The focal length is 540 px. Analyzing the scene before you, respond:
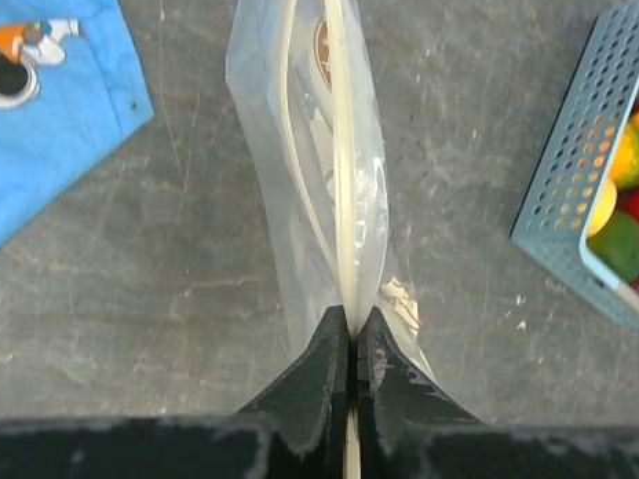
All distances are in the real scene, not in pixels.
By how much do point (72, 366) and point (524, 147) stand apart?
15.81 inches

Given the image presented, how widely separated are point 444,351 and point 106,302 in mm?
266

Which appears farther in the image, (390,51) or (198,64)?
(390,51)

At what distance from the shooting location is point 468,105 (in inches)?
17.74

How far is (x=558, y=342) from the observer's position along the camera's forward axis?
515 millimetres

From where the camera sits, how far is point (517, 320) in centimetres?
48.6

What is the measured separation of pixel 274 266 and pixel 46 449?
0.340 meters

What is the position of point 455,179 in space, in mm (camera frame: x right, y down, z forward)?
(114, -51, 446)

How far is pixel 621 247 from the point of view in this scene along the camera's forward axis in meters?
0.467

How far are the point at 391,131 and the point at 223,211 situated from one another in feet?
0.484

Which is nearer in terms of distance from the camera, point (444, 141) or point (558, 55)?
point (444, 141)

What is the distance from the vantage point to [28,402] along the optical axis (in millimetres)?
307

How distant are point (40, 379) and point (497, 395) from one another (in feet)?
1.198

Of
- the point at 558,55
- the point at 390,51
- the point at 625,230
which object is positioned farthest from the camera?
the point at 558,55

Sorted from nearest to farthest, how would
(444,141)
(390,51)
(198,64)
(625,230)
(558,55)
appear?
(198,64) → (390,51) → (444,141) → (625,230) → (558,55)

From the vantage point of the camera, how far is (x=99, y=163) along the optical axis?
32.2 centimetres

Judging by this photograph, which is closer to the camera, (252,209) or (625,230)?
(252,209)

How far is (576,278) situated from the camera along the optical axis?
18.70 inches

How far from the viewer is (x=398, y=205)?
419mm

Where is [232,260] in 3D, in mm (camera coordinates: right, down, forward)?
(-57, 14, 359)

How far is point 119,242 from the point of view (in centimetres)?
32.7

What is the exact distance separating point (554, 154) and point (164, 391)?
0.380m

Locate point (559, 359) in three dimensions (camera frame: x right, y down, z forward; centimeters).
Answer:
(24.0, 12.0, 51.7)
